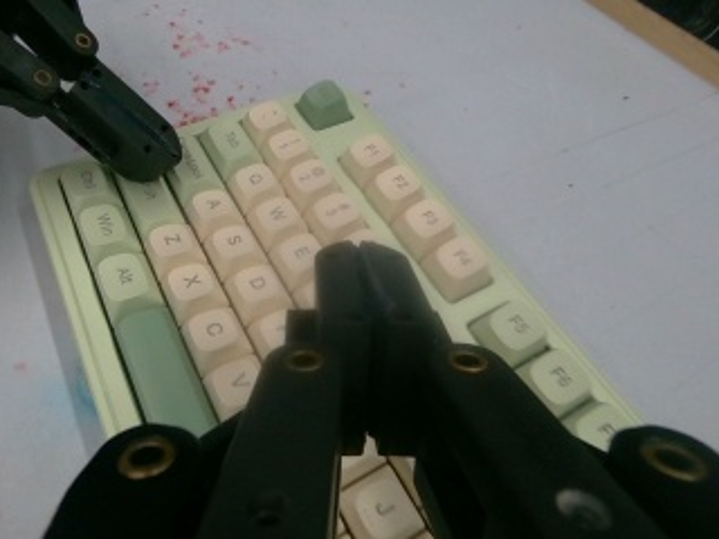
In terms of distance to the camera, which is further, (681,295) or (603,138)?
(603,138)

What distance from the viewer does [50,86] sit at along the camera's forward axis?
0.139 metres

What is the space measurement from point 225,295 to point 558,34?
1.038ft

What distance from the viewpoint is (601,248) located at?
23.8 centimetres

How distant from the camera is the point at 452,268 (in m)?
0.165

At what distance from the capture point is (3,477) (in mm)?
136

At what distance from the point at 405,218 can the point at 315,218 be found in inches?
1.25

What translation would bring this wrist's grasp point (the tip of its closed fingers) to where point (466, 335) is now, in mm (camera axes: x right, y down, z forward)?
(35, 15, 47)

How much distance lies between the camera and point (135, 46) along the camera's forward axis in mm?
265

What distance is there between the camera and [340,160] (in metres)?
0.197

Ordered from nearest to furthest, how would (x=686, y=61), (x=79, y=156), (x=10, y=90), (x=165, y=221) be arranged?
(x=10, y=90)
(x=165, y=221)
(x=79, y=156)
(x=686, y=61)

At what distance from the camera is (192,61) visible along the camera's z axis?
0.265m

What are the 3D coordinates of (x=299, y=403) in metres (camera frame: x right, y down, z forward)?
(-0.008, 0.017, 0.063)

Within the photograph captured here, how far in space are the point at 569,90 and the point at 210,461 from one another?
0.321 meters

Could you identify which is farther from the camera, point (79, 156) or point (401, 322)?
point (79, 156)

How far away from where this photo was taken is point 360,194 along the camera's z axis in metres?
0.189

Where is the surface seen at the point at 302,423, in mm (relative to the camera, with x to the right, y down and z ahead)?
(-7, 19, 60)

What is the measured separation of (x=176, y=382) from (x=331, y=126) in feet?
0.413

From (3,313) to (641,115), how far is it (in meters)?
0.348

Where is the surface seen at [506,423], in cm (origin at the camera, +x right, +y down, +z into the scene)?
(1.8, 1.9, 6.2)

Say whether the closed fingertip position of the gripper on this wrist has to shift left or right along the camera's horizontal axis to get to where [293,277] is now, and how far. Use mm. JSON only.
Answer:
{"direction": "left", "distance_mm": 21}

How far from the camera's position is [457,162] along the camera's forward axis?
25.5 cm

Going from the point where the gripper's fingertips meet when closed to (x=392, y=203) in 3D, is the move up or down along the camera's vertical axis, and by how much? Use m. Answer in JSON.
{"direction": "up", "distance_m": 0.030}

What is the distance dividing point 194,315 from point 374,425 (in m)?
0.087

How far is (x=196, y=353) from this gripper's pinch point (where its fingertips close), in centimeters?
5.8

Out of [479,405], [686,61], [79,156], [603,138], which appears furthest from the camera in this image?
[686,61]

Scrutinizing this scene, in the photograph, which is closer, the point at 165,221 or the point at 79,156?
the point at 165,221
